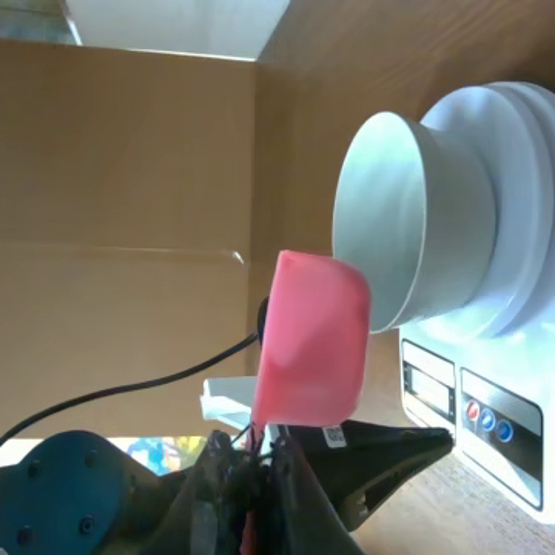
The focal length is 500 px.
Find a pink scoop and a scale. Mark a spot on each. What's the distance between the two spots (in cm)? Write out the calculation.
Pink scoop: pixel (316, 330), depth ≈ 10.3 cm
Scale: pixel (491, 355), depth ≈ 27.0 cm
Gap across the image ≈ 11.7 cm
Depth gap = 27.0 − 10.3 = 16.7 cm
Total distance = √(gap across the image² + depth gap²) = √(11.7² + 16.7²) = 20.4 cm
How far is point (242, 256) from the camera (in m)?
1.09
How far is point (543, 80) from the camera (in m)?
0.27
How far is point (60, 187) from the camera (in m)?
1.01
